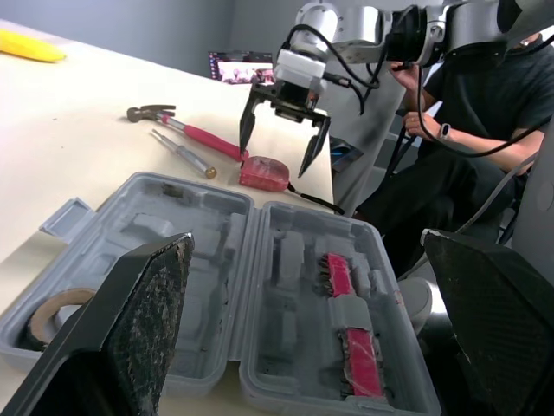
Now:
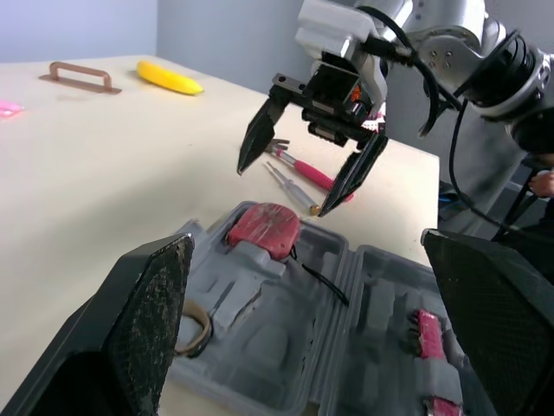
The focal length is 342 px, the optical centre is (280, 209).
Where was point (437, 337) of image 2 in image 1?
[346, 275]
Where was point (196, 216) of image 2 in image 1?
[77, 194]
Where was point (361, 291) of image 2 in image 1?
[271, 246]
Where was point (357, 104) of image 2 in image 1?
moved
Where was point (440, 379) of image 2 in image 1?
[351, 312]
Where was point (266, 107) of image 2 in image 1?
moved
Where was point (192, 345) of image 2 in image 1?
hidden
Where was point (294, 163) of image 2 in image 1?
[184, 128]
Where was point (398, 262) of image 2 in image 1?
[302, 213]
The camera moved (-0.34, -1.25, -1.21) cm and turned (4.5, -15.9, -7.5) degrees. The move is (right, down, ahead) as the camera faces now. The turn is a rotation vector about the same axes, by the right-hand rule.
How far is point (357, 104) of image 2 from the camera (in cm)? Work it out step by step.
Same point in image 1: it moved, so can't triangulate
Depth ≈ 26.6 cm
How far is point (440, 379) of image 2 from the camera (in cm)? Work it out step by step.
Same point in image 1: (351, 312)
Lens distortion: small
With the camera's turn undone = (351, 312) rotated by (-4.5, 15.9, 7.5) degrees = (444, 371)
Disparity in y = 371 - 379 = -8 px, too small to triangulate
Depth ≈ 22.0 cm
